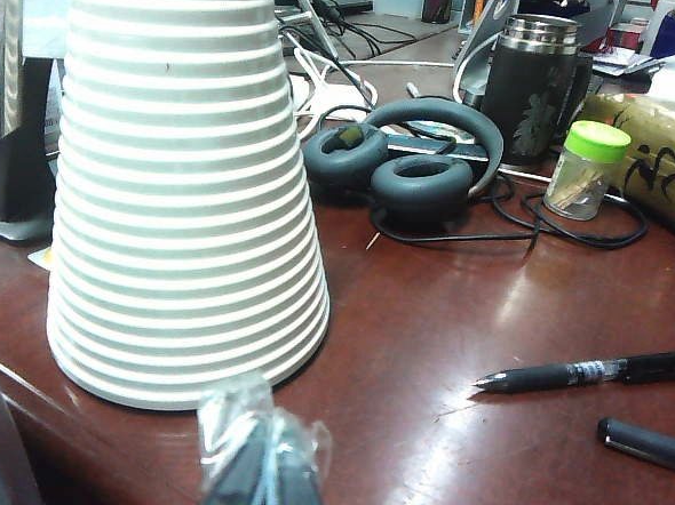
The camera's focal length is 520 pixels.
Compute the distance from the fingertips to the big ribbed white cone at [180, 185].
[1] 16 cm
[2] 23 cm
[1] 16 cm
